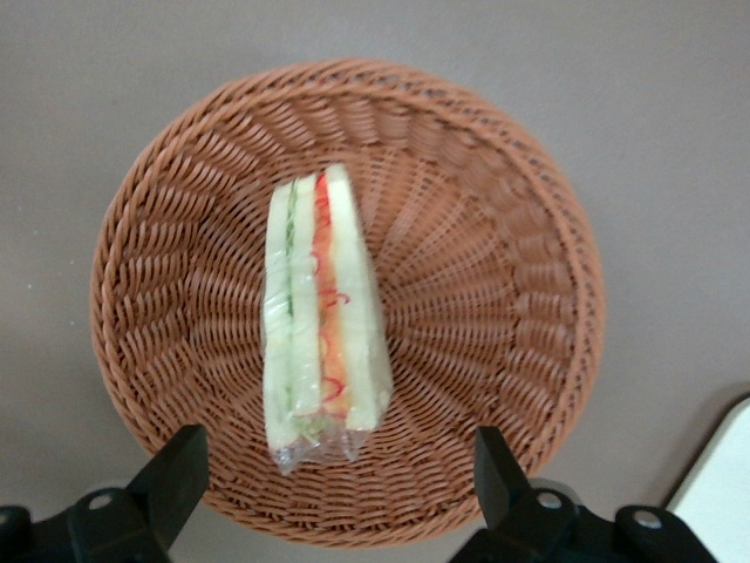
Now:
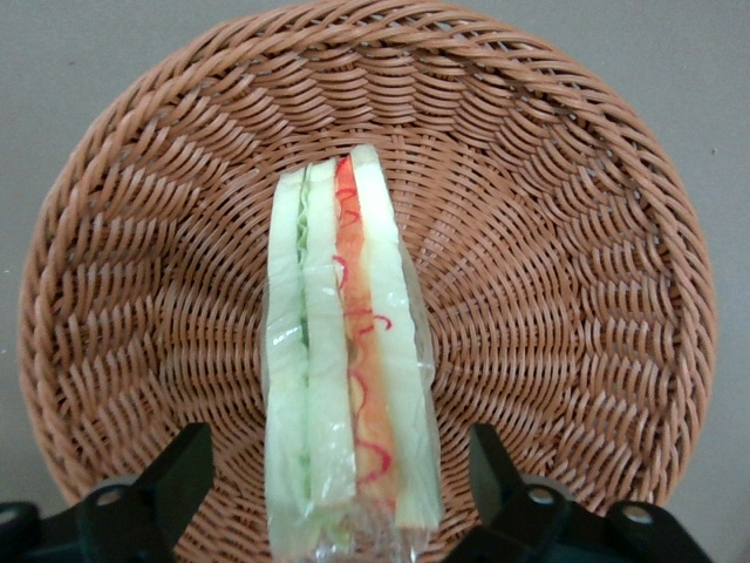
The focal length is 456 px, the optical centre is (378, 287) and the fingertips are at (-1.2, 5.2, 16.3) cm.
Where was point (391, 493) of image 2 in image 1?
[343, 408]
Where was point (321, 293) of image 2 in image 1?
[302, 279]
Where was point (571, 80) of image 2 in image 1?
[486, 117]
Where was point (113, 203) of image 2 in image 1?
[152, 213]
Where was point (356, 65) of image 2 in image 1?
[328, 105]
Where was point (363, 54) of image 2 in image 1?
[332, 98]
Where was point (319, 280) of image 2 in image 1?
[300, 269]
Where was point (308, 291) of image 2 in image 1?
[293, 277]
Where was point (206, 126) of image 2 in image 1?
[218, 153]
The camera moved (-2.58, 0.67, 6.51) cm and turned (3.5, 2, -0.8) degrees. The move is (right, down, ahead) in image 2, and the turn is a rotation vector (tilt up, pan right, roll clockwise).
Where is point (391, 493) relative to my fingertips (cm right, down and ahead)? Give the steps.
Same point in image 1: (343, 408)
Lens distortion: small
Corrected for the turn = (343, 408) rotated by (-3.5, -2, 0.8) degrees = (324, 438)
Shift in x = 324 - 391 = -67 px
Pixels from centre = 324 - 378 = -54 px
Depth = (focal length × move right - pixels from centre × move ahead) / shift = (456 × (-2.58) - (-54) × 6.51) / (-67) = (-1176.48 - (-351.54)) / (-67) = -824.94 / (-67) = 12.3 cm
Right of the camera = (x - centre x) × depth / focal length = (391 - 378) × 12.3 / 456 = 0.4 cm
Down from the camera = (y - centre y) × depth / focal length = (493 - 287) × 12.3 / 456 = 5.6 cm
From the fingertips = (right, down, depth) - fingertips = (0.4, 5.6, 12.3) - (-1.2, 5.2, 16.3) = (1.6, 0.4, -4.0) cm
If I closed now, would that point be between the fingertips? maybe
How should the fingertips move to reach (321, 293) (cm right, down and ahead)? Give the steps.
Same point in image 1: (302, 279)
Lens distortion: small
Corrected for the turn = (302, 279) rotated by (-3.5, -2, 0.8) degrees = (285, 306)
Shift in x = 285 - 321 = -36 px
Pixels from centre = 285 - 378 = -93 px
Depth = (focal length × move right - pixels from centre × move ahead) / shift = (456 × (-2.58) - (-93) × 6.51) / (-36) = (-1176.48 - (-605.43)) / (-36) = -571.05 / (-36) = 15.9 cm
Right of the camera = (x - centre x) × depth / focal length = (321 - 378) × 15.9 / 456 = -2.0 cm
Down from the camera = (y - centre y) × depth / focal length = (293 - 287) × 15.9 / 456 = 0.2 cm
From the fingertips = (right, down, depth) - fingertips = (-2.0, 0.2, 15.9) - (-1.2, 5.2, 16.3) = (-0.8, -5.0, -0.4) cm
If I closed now, would that point be between the fingertips? no
